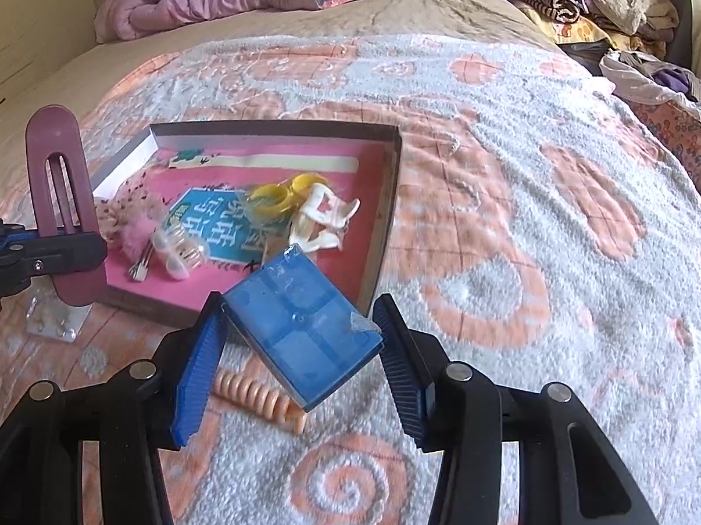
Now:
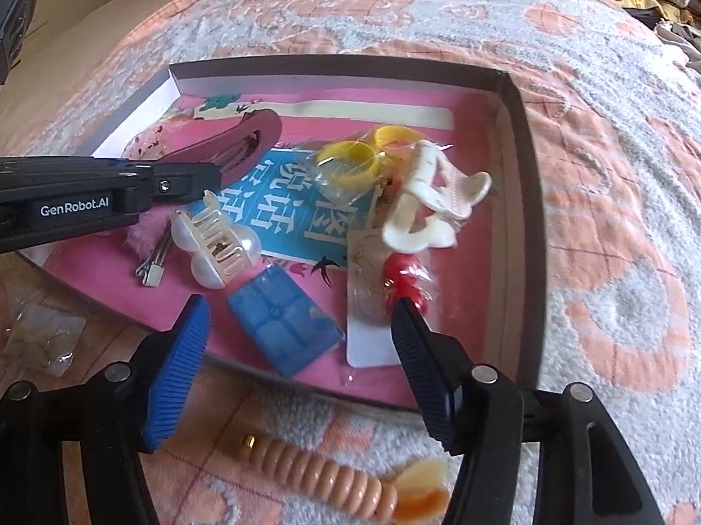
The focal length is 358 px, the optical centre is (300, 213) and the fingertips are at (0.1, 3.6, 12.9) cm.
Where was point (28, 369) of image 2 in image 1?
[45, 338]
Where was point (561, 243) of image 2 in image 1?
[424, 246]
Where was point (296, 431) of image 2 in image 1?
[229, 363]
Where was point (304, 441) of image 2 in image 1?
[234, 368]
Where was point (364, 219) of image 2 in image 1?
[280, 236]
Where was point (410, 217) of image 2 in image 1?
[309, 231]
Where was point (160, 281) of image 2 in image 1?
[145, 277]
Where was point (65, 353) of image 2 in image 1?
[76, 327]
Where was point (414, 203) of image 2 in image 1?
[311, 222]
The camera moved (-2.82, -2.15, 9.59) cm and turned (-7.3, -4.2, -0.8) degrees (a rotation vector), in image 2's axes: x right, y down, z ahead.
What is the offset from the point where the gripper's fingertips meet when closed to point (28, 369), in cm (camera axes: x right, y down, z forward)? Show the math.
In image 1: (45, 338)
Lens distortion: too large to triangulate
Depth ≈ 14.9 cm
Right of the camera ≈ -15.9 cm
Down from the camera ≈ 9.2 cm
From the fingertips = (right, down, depth) - fingertips = (-15.9, 9.2, 14.9) - (0.1, 3.6, 12.9) = (-16.0, 5.6, 2.0) cm
If I closed now, would that point be between the fingertips? no
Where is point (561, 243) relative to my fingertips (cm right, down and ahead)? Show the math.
In image 1: (424, 246)
Lens distortion: too large to triangulate
Depth ≈ 15.3 cm
Right of the camera ≈ 13.9 cm
Down from the camera ≈ 1.6 cm
From the fingertips = (right, down, depth) - fingertips = (13.9, 1.6, 15.3) - (0.1, 3.6, 12.9) = (13.8, -2.0, 2.4) cm
If I closed now, would that point be between the fingertips? no
